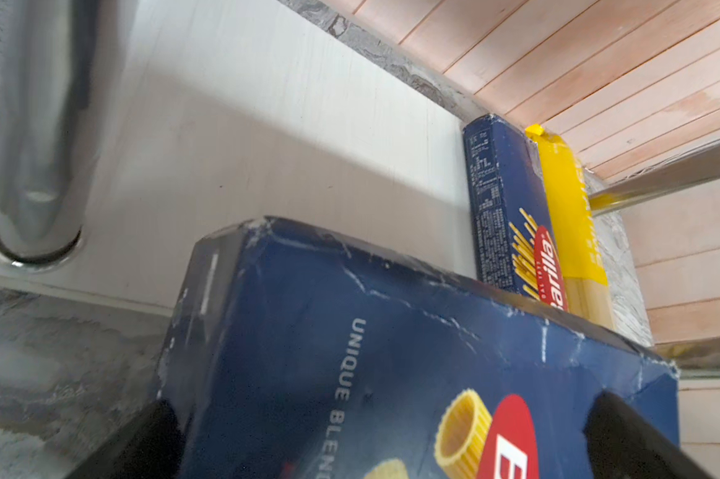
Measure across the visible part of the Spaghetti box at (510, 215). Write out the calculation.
True size ≈ 6.3 cm
Edges: (472, 223), (547, 208)
Size in pixels = √((547 − 472)² + (223 − 208)²) = 76 px
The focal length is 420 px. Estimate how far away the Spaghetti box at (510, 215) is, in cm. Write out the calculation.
Depth = focal length × true size / size in pixels = 420 × 6.3 / 76 = 34.8 cm
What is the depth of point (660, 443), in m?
0.077
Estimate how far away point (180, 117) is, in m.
0.212
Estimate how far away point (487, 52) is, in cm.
53.3
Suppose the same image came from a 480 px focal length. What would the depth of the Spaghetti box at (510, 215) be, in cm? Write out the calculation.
Depth = focal length × true size / size in pixels = 480 × 6.3 / 76 = 39.8 cm
